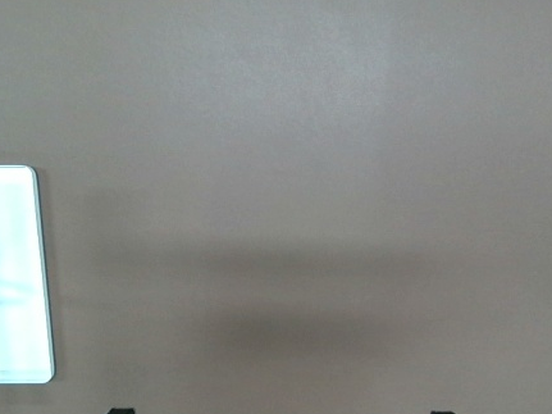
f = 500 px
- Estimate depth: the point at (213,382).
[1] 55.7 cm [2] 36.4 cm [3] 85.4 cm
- 1
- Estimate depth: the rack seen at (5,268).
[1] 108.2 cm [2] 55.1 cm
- 2
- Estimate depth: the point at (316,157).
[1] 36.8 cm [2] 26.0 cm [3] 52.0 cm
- 3
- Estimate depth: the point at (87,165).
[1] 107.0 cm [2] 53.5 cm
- 2
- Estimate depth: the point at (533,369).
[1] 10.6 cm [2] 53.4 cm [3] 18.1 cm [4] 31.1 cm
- 2
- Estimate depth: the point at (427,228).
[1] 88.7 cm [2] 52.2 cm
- 2
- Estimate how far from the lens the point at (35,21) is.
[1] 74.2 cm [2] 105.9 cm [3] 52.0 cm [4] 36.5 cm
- 3
